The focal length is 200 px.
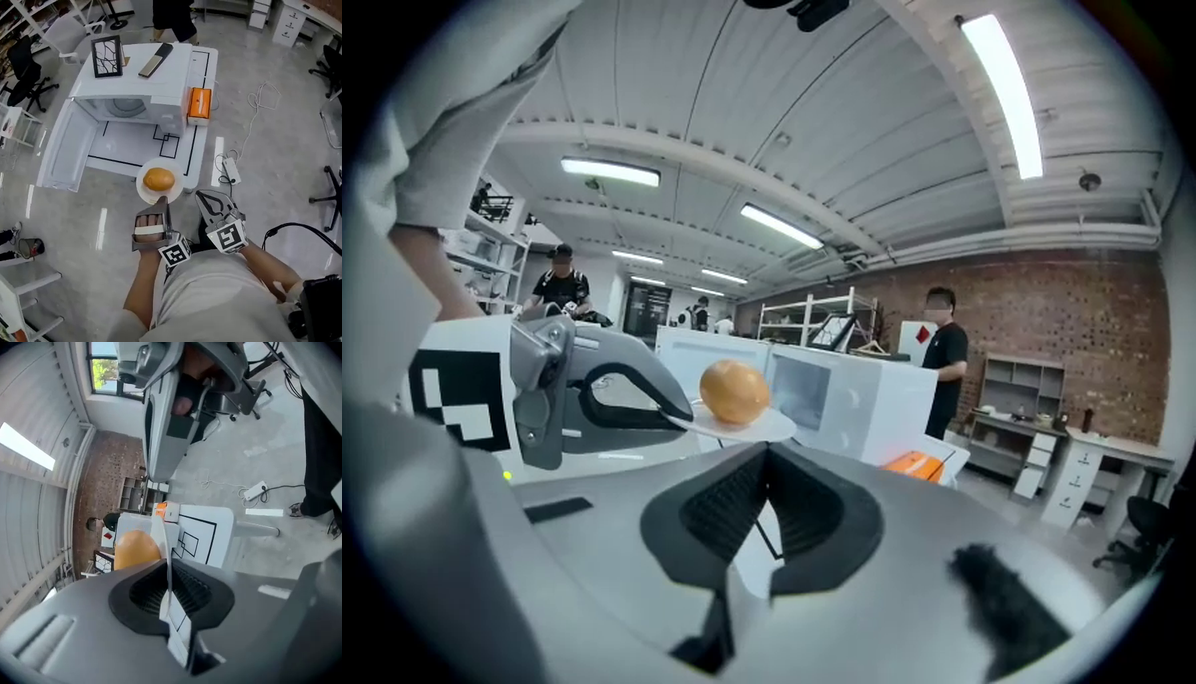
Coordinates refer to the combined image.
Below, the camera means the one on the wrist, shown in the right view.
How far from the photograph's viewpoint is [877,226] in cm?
231.5

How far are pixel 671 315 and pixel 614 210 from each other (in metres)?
2.595

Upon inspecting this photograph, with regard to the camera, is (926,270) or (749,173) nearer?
(749,173)

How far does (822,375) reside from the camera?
78.1cm

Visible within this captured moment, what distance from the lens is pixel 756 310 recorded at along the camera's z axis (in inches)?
188.45

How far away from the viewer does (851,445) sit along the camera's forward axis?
1.039 ft

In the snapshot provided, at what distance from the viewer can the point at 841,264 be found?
10.244 ft

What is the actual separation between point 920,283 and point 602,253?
6.581 metres

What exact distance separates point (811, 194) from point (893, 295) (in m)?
1.809

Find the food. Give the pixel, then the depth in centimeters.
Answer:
(736, 390), 16.5 centimeters

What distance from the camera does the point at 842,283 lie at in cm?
345.3

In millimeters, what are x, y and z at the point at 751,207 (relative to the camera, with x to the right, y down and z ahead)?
(-195, -1503, 1997)

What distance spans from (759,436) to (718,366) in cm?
7.0

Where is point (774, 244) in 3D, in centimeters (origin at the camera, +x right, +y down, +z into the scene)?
(9.4, -174.9, 340.8)

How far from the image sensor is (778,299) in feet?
15.564

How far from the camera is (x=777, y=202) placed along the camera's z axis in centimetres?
227.7

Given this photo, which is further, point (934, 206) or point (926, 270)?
point (926, 270)

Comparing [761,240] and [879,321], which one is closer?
[879,321]
